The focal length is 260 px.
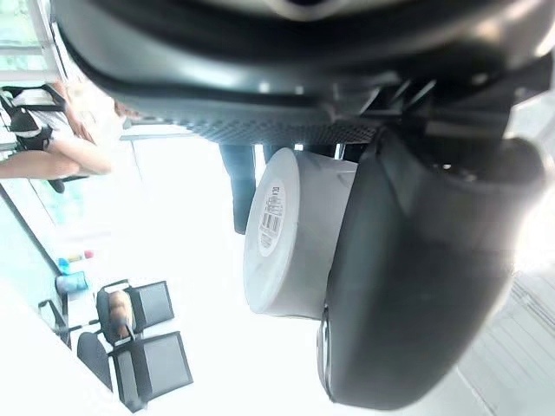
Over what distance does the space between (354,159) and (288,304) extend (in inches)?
2.71

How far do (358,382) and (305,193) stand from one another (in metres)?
0.049

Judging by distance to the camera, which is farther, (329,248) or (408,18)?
(329,248)

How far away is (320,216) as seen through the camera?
75mm

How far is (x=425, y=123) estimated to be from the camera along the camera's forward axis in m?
0.048

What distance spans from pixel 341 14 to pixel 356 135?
0.128 feet

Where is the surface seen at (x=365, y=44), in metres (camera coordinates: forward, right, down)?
(0.040, 0.011, -0.027)

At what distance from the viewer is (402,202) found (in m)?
0.045

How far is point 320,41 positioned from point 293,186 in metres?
0.042

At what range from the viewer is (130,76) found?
0.045m

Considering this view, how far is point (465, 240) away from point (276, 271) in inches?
1.91

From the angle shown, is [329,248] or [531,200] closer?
[531,200]

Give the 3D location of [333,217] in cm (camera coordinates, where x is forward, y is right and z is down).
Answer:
(7.6, 1.2, -0.1)

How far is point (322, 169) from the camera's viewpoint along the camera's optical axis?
8.3 cm

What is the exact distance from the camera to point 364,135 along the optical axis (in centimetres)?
7.4

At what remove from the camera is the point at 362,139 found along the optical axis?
82 mm

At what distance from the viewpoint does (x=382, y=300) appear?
0.051m

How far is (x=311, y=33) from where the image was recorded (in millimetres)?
40

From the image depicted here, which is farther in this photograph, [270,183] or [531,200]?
[270,183]

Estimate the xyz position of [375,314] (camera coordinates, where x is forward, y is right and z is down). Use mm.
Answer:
(52, 17, 19)

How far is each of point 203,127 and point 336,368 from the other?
0.223 ft
